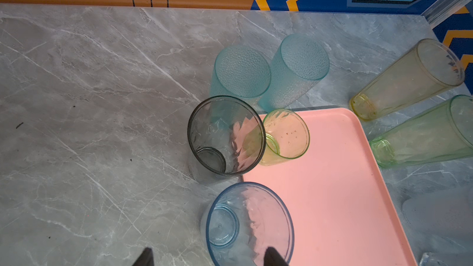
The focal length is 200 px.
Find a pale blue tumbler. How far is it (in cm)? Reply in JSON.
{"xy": [301, 61], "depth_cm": 29.0}
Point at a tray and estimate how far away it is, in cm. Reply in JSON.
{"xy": [354, 263], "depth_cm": 32.5}
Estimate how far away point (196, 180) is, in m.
0.32
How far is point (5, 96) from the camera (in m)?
0.31
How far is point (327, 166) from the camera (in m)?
0.37
